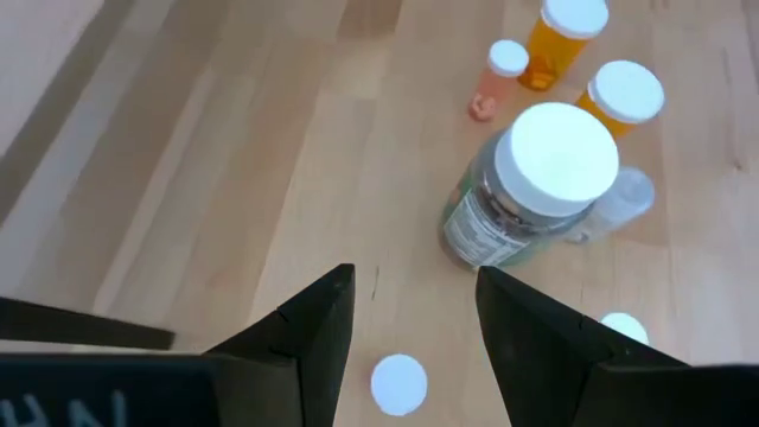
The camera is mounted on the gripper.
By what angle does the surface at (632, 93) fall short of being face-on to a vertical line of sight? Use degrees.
6°.
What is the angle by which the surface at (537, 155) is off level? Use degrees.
2°.
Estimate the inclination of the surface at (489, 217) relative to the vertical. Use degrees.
8°.
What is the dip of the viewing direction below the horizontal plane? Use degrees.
69°.
